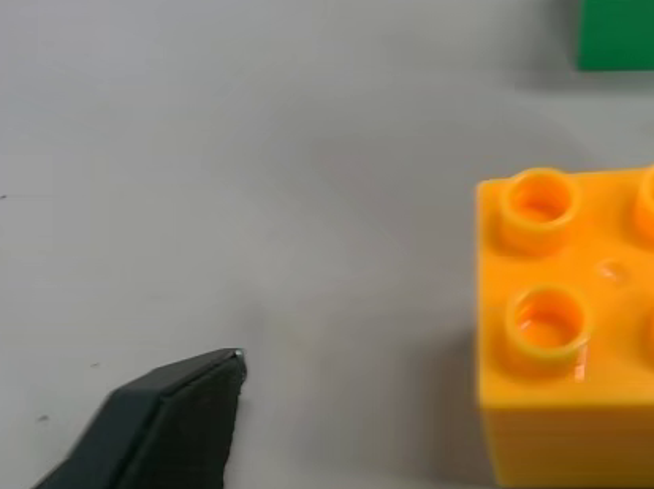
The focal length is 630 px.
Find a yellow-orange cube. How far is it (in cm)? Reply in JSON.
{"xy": [629, 364], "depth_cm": 7.1}
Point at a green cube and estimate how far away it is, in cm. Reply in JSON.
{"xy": [632, 30], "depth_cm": 12.3}
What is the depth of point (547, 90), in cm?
13.5
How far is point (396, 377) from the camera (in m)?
0.11
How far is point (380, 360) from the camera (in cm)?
11.0
